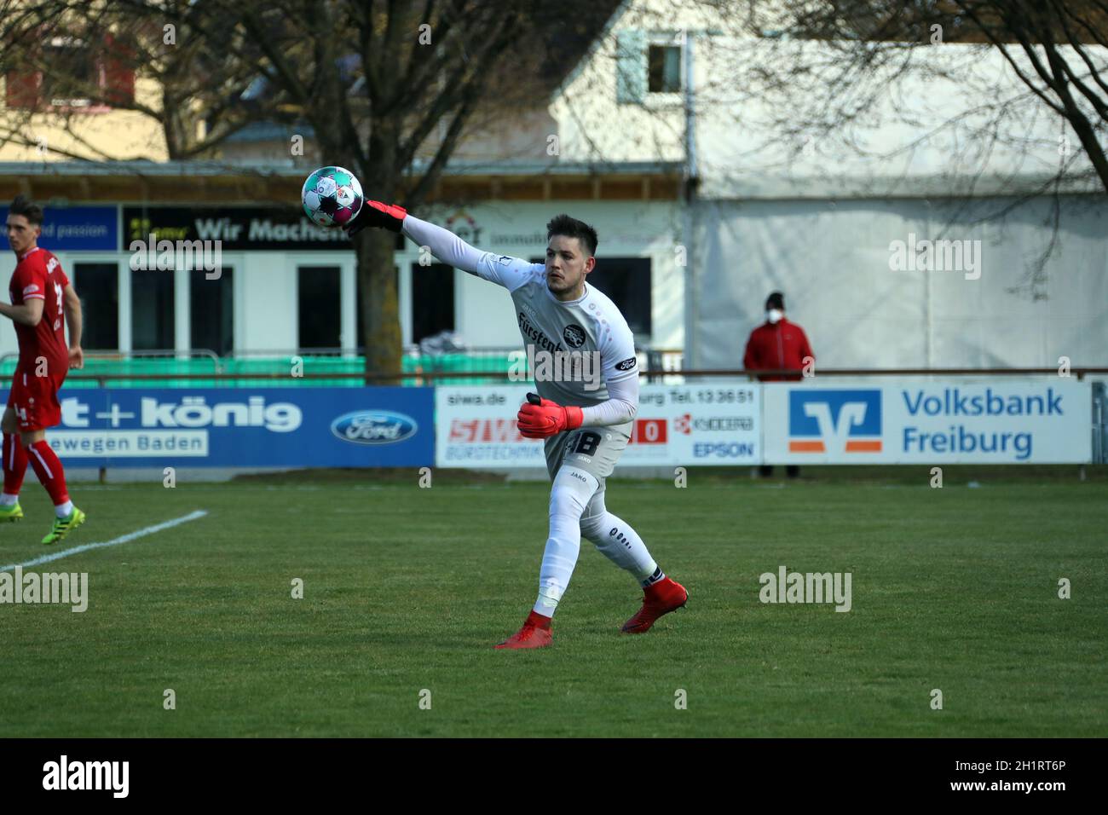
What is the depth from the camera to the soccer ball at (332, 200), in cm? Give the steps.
Edge pixels: (300, 196), (364, 197)
Real size parallel to the image plane ~ 31.8 cm
Apparent size = sqrt((364 - 300)**2 + (197 - 196)**2) = 64 px
Focal length ~ 1620 px
Distance = focal length * real size / apparent size = 1620 * 31.8 / 64 = 804.9 cm
